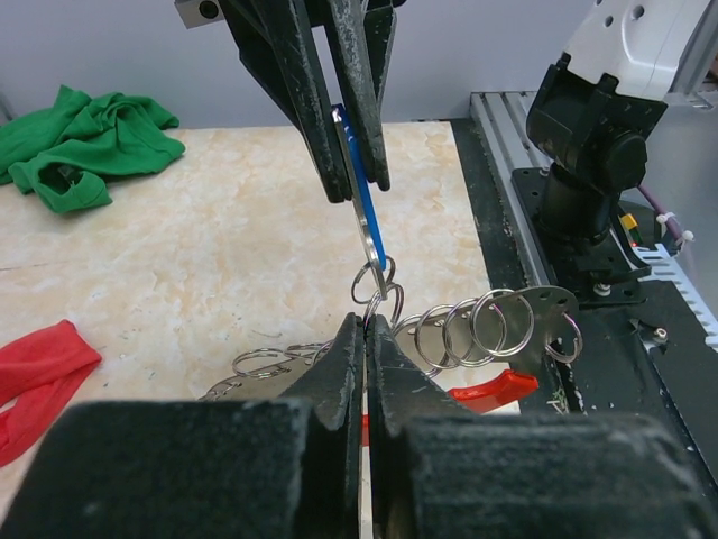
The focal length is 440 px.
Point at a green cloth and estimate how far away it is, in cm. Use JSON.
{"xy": [61, 152], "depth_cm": 48.0}
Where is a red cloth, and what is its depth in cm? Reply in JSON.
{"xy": [46, 364], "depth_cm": 31.5}
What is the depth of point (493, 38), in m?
0.595
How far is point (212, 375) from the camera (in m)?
0.330
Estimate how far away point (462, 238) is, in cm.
42.7
